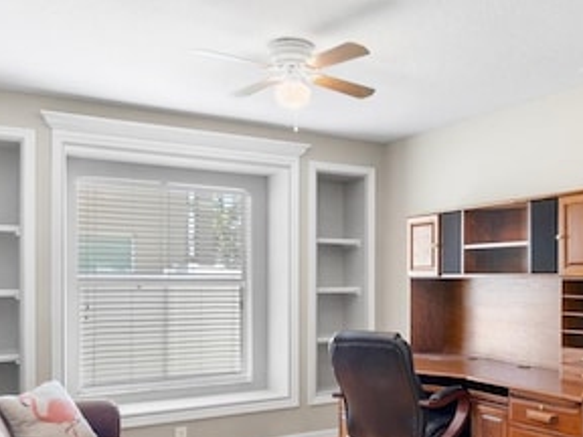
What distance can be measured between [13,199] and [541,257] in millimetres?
3459

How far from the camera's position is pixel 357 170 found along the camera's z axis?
219 inches

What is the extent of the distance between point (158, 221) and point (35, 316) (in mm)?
1168

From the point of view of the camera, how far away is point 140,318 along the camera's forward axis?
16.6ft

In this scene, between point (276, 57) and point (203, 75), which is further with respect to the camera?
point (203, 75)

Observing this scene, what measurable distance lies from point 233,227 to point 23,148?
1.62m

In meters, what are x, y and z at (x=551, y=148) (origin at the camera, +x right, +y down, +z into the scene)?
(1.67, -0.45, 3.98)

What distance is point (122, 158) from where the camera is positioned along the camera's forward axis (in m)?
4.96

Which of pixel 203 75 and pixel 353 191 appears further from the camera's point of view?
pixel 353 191

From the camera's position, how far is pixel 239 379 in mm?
5347

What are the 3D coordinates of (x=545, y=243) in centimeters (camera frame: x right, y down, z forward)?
(145, 14, 350)

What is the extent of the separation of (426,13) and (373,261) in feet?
9.54

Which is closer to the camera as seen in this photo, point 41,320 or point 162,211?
point 41,320

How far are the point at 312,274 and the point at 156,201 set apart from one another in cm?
131

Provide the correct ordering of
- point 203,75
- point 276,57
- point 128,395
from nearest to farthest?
1. point 276,57
2. point 203,75
3. point 128,395

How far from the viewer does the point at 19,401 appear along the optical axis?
3.05 meters

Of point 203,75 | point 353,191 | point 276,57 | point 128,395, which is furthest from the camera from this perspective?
point 353,191

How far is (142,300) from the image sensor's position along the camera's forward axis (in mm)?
5066

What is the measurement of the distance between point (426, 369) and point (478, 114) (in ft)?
6.34

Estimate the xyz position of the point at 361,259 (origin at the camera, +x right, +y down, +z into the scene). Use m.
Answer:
(0.63, 0.37, 5.61)

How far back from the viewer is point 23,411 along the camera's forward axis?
118 inches

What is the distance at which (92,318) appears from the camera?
490 centimetres

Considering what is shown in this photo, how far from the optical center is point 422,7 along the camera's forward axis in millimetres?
2871
